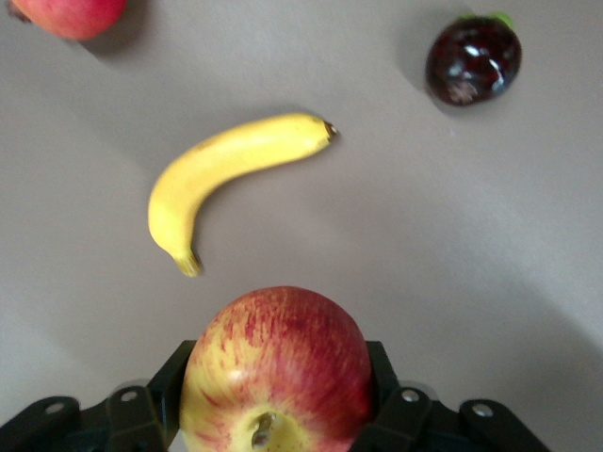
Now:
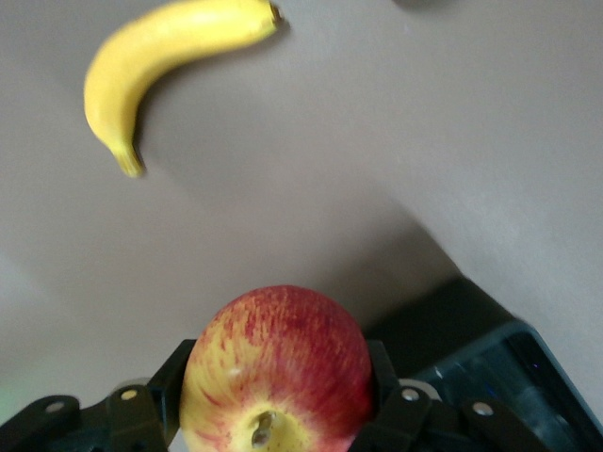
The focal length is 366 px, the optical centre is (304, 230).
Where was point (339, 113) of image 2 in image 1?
[390, 210]
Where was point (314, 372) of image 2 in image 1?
moved
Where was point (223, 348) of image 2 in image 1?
moved
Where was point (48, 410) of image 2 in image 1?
on the gripper
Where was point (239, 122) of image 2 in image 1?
[294, 222]
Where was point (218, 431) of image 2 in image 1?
moved
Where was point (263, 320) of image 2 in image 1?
moved
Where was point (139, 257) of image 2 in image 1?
hidden
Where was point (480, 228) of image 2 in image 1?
[531, 307]
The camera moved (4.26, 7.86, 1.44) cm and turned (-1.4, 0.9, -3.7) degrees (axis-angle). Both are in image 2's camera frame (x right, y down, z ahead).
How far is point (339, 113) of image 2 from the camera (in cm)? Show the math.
Same point in image 1: (390, 210)
Lens distortion: small
Corrected for the turn = (390, 210) rotated by (1.4, -0.9, 3.7) degrees = (385, 207)
Shift in y = 207 - 113 = 94 px
Pixels from centre = 207 - 230 = -23 px
Depth = (focal length · move down - pixels from centre · move ahead) / shift = (366 · 7.86 - (-23) · 1.44) / 94 = (2876.76 - (-33.12)) / 94 = 2909.88 / 94 = 31.0 cm
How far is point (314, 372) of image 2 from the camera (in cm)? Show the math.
Same point in image 1: it moved, so can't triangulate
Depth by eye ≈ 11.1 cm
